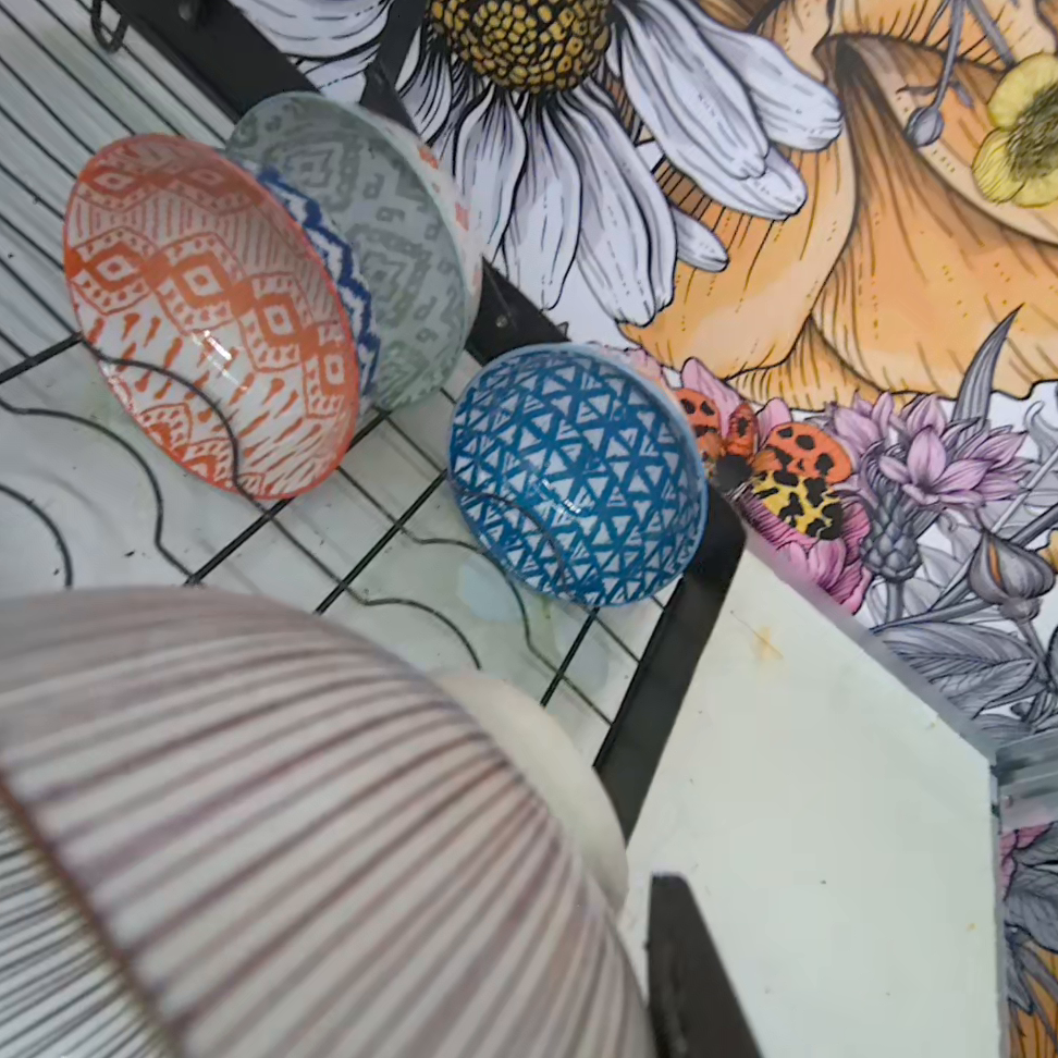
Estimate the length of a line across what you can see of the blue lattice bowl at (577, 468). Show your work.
Real size: about 11.8 cm
Edge pixels: (462, 395), (692, 555)
Size in the image = sqrt((692 - 462)^2 + (555 - 395)^2) = 280 px
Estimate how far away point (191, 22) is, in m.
0.333
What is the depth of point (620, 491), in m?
0.356
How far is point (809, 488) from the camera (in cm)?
47.4
